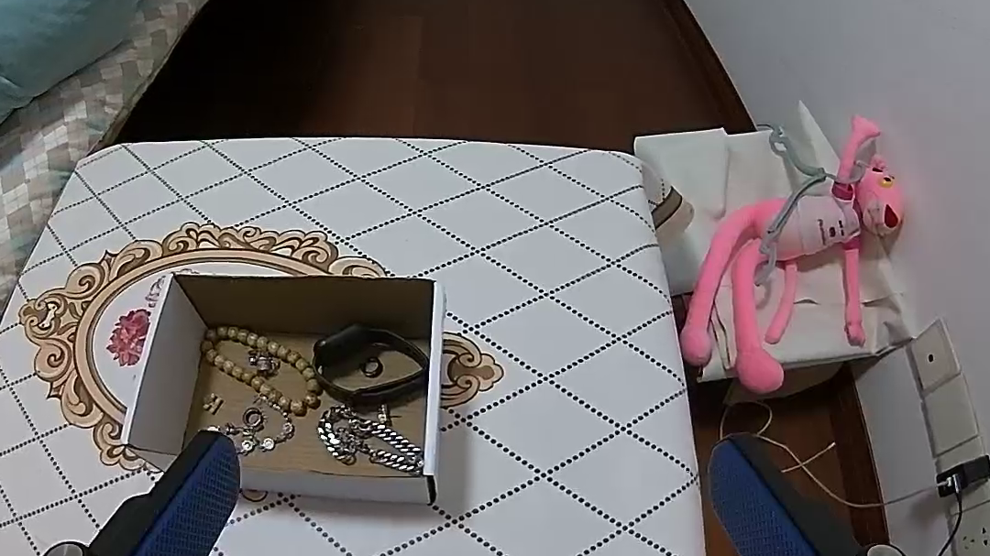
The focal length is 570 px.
I want a half-size crop that excludes the pink plush toy. Which half do I discard, left or right? right
Would cropping away the right half of this picture keep the pink plush toy in view? no
Suppose the box at (295, 311) gets flicked horizontally so it crosses the whole picture before leaving. Does it go left or right? right
